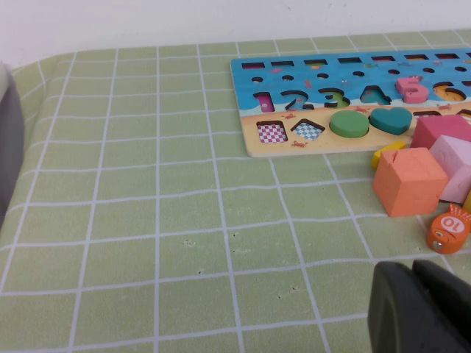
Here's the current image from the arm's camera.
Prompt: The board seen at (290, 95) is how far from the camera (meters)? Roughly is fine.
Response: 0.45 meters.

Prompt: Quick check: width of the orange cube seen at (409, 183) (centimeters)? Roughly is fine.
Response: 5 centimeters.

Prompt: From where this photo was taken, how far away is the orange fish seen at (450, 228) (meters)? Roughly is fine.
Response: 0.30 meters.

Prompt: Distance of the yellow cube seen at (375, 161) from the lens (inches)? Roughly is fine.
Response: 14 inches.

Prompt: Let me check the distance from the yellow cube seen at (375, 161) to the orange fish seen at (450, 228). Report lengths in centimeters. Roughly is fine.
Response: 8 centimeters.

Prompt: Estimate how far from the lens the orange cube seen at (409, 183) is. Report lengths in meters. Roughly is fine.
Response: 0.30 meters.

